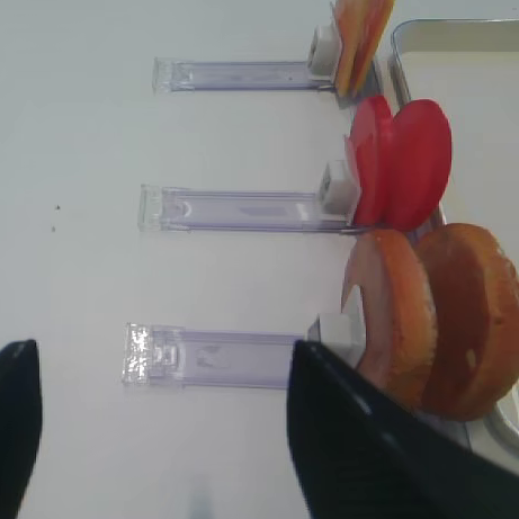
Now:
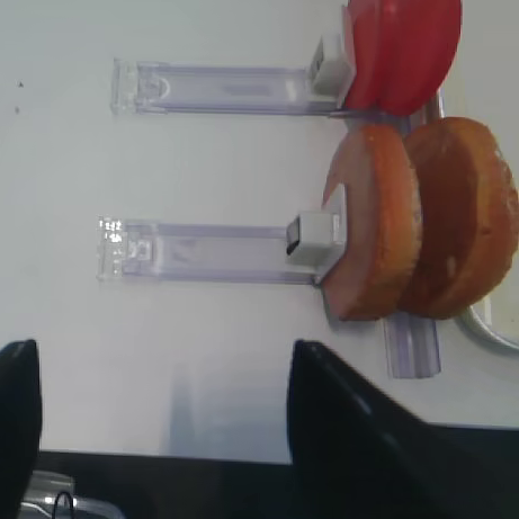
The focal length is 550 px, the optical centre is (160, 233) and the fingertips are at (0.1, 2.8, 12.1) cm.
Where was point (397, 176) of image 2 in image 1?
[407, 269]
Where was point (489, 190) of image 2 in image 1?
[496, 283]
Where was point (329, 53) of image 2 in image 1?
[335, 175]
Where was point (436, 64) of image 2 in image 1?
[433, 182]
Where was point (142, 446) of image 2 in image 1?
out of view
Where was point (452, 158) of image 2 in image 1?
[457, 257]
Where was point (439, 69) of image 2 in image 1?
[437, 186]
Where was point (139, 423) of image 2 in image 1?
out of view
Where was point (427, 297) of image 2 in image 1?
[452, 393]
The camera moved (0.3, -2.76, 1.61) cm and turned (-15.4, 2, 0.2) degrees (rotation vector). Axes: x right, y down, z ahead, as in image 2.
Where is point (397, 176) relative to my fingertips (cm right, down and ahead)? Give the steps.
Same point in image 1: (407, 269)
Lens distortion: small
Without the rotation = (407, 269) rotated by (15.4, -2, -0.2) degrees = (388, 119)
Parallax in y = 119 − 176 = -57 px
Pixels from centre = 119 − 233 = -114 px
Depth = (focal length × move down − pixels from centre × move ahead) / parallax = (550 × (-2.76) − (-114) × 1.61) / (-57) = (-1518 − (-183.54)) / (-57) = -1334.46 / (-57) = 23.4 cm
Right of the camera = (x − centre x) × depth / focal length = (397 − 160) × 23.4 / 550 = 10.1 cm
Down from the camera = (y − centre y) × depth / focal length = (176 − 233) × 23.4 / 550 = -2.4 cm
Offset = (right, down, depth) − fingertips = (10.1, -2.4, 23.4) − (0.1, 2.8, 12.1) = (10.0, -5.2, 11.3) cm
Would closing now pinch that exact spot? no
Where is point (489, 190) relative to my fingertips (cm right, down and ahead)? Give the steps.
Same point in image 1: (496, 283)
Lens distortion: small
Without the rotation = (496, 283) rotated by (15.4, -2, -0.2) degrees = (474, 133)
Parallax in y = 133 − 190 = -57 px
Pixels from centre = 133 − 233 = -100 px
Depth = (focal length × move down − pixels from centre × move ahead) / parallax = (550 × (-2.76) − (-100) × 1.61) / (-57) = (-1518 − (-161)) / (-57) = -1357 / (-57) = 23.8 cm
Right of the camera ≈ 14.0 cm
Down from the camera ≈ -1.9 cm
Offset = (right, down, depth) − fingertips = (14.0, -1.9, 23.8) − (0.1, 2.8, 12.1) = (13.9, -4.7, 11.7) cm
Would closing now pinch that exact spot? no
